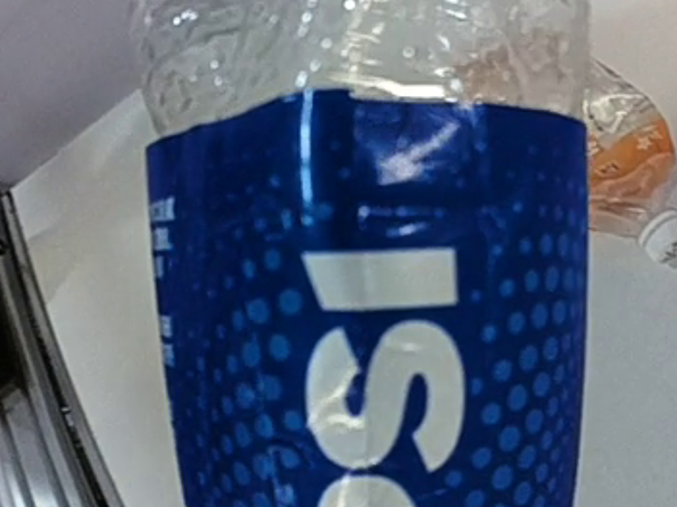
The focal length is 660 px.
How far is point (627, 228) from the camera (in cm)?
40.7
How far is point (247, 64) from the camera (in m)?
0.061
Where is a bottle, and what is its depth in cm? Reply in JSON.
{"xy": [373, 216], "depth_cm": 5.2}
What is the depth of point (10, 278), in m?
0.553
